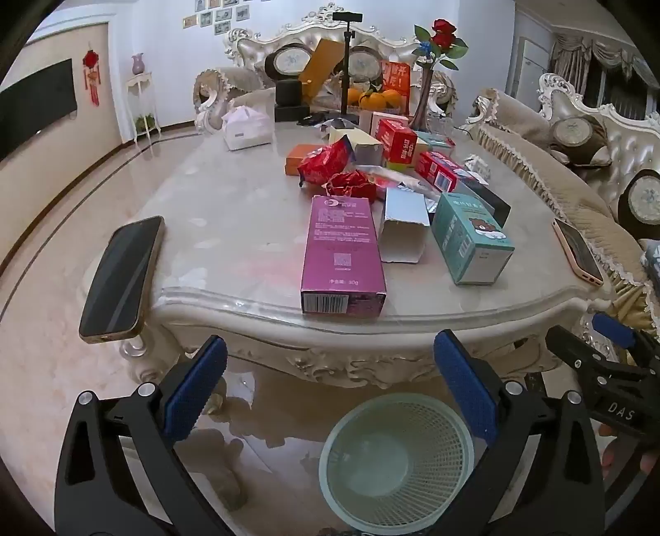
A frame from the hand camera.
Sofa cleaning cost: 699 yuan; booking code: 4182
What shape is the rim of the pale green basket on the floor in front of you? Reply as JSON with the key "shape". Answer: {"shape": "round"}
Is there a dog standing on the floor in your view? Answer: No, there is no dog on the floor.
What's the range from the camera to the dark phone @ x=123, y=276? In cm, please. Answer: 18 cm
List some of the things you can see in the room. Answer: Table, boxes, basket, sofas, cushions, phones, fruit, wall-mounted screen
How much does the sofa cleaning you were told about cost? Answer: The sofa cleaning costs 699 yuan.
